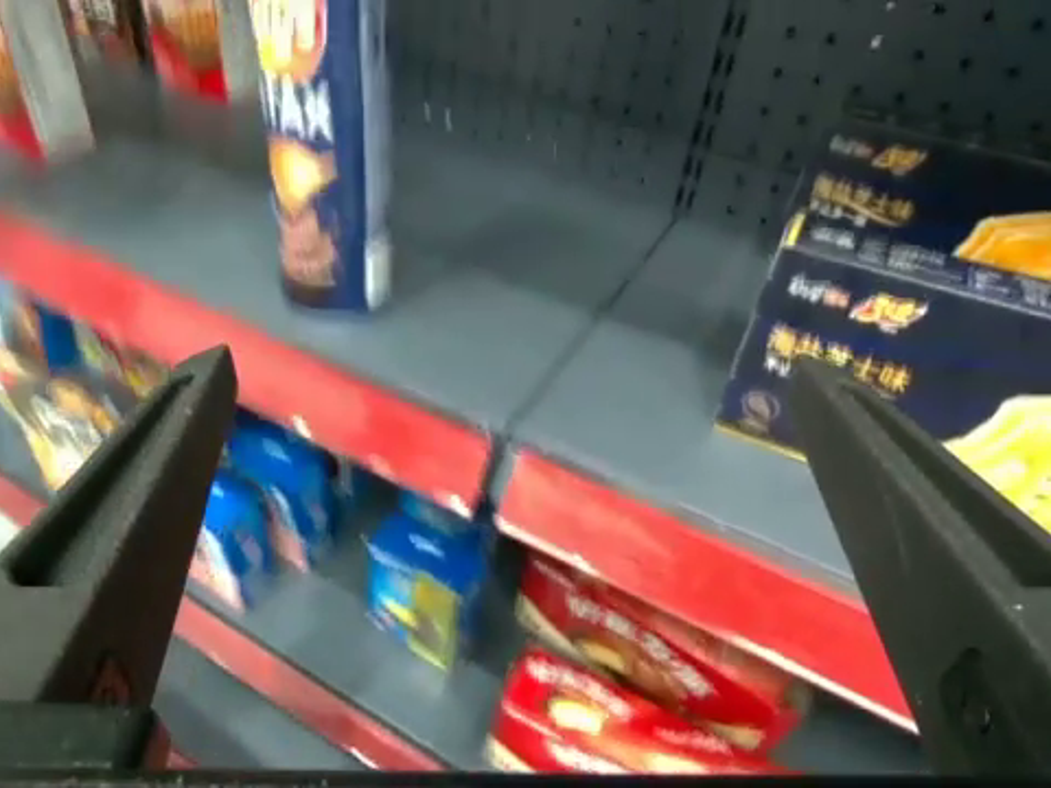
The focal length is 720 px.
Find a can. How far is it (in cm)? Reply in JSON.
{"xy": [320, 40], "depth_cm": 30.1}
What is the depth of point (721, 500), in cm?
31.3
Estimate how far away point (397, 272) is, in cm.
44.1
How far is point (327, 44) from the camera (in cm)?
30.1
